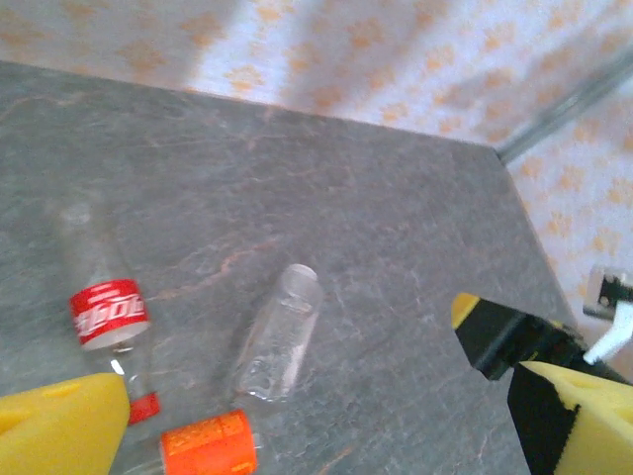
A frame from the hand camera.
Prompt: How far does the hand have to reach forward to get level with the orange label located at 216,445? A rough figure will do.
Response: roughly 155 mm

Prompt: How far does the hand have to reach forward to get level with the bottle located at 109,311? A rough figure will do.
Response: roughly 213 mm

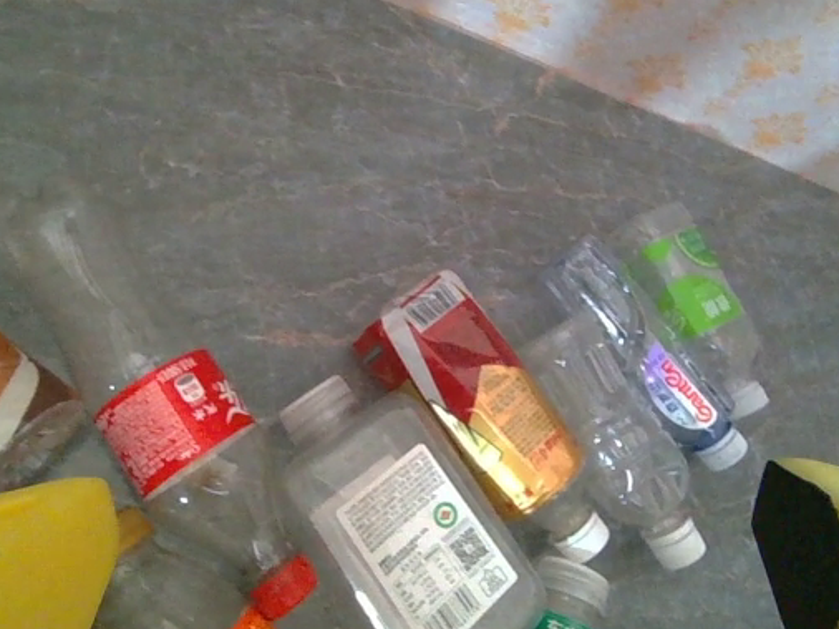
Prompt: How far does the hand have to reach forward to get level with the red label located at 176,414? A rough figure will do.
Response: roughly 163 mm

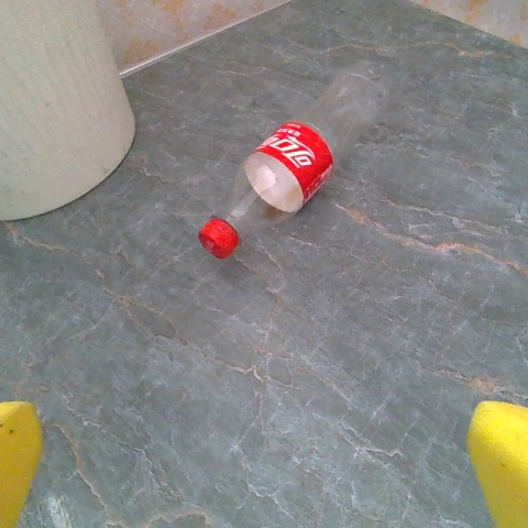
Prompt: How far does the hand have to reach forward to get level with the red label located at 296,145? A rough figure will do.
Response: roughly 283 mm

